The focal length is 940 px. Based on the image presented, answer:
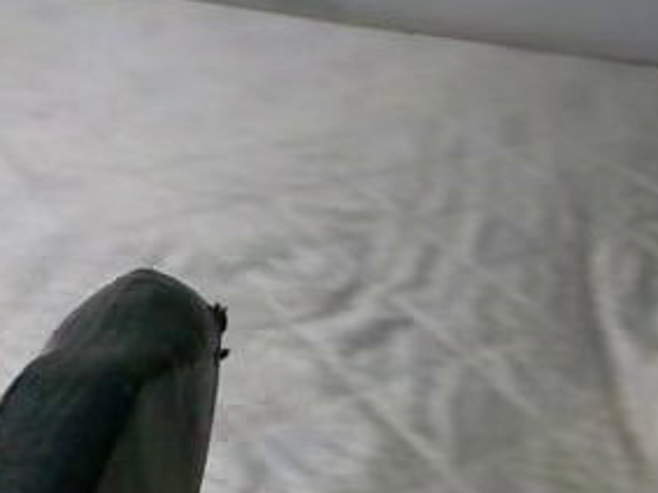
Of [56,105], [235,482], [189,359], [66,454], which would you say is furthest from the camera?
[56,105]

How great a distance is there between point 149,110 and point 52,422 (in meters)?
1.04

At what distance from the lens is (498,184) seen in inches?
38.62

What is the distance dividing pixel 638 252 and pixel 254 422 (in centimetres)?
42.9

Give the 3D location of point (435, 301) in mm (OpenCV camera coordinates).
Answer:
(94, 47, 803)

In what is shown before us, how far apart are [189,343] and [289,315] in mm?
683

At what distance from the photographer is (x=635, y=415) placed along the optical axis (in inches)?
25.47

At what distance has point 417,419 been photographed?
675mm

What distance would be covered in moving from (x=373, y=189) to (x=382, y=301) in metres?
0.19

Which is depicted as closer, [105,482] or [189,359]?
[105,482]

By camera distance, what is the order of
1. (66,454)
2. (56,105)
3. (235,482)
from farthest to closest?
(56,105) > (235,482) > (66,454)

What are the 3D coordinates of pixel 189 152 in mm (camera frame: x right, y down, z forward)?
(-141, -97, 1002)

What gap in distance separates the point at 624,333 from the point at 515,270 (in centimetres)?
11.8

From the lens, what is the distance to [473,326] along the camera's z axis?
0.77 m

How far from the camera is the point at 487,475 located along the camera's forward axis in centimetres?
63.1

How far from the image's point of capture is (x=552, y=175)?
39.67 inches

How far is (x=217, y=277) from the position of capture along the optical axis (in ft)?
2.66

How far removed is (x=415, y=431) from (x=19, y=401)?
0.61m

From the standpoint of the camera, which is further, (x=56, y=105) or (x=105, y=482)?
(x=56, y=105)

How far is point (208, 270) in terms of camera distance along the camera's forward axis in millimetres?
822

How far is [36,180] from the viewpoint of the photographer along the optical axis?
0.94 metres

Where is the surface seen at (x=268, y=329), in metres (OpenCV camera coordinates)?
(-0.045, 0.066, 0.756)
